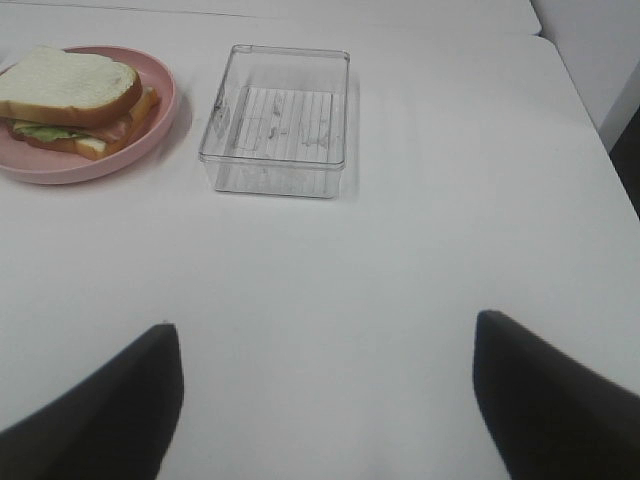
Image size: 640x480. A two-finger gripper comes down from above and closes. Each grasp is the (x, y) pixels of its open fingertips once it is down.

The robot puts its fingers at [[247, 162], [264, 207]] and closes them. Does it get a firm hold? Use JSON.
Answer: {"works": true}

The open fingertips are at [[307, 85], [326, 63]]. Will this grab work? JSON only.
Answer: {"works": true}

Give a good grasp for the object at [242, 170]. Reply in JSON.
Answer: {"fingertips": [[205, 116], [238, 116]]}

